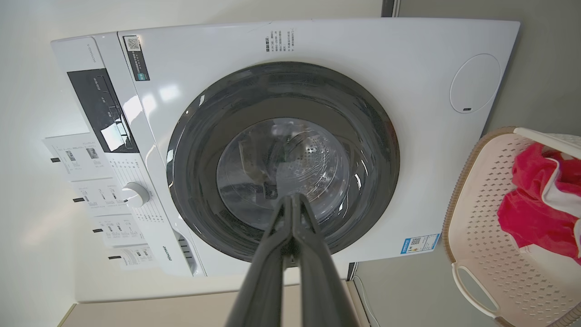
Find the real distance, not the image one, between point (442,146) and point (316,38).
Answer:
33.9 centimeters
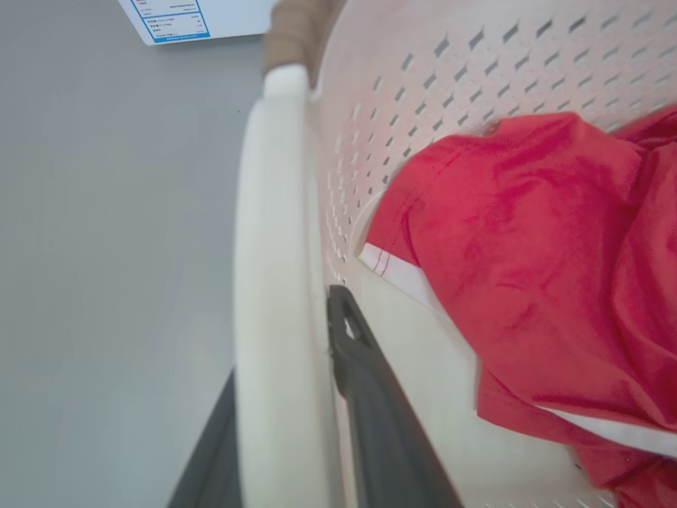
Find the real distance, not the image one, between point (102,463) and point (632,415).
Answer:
26.7 centimeters
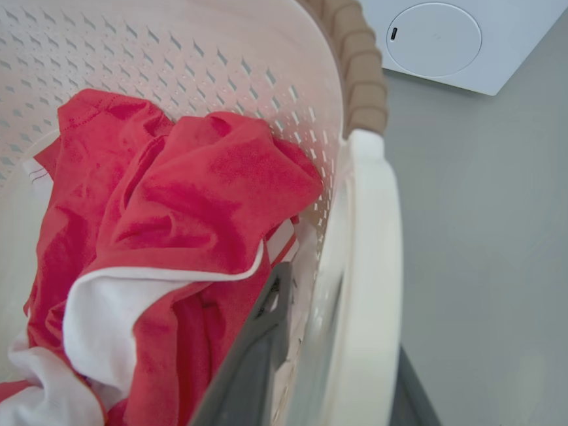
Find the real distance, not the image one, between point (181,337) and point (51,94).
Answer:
17.8 centimeters
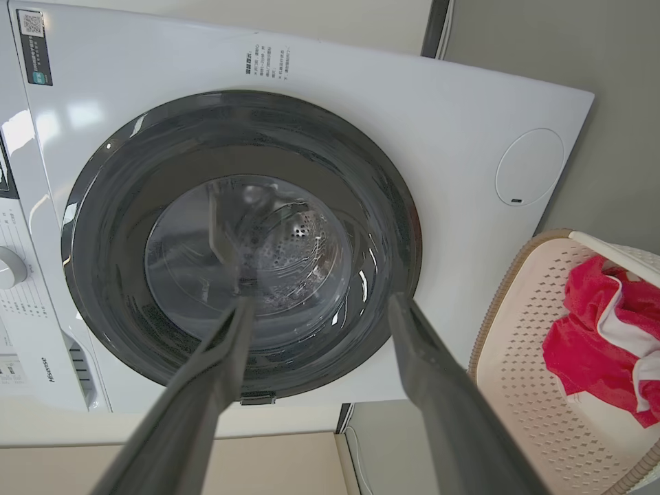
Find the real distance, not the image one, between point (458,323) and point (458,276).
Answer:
10.4 centimeters
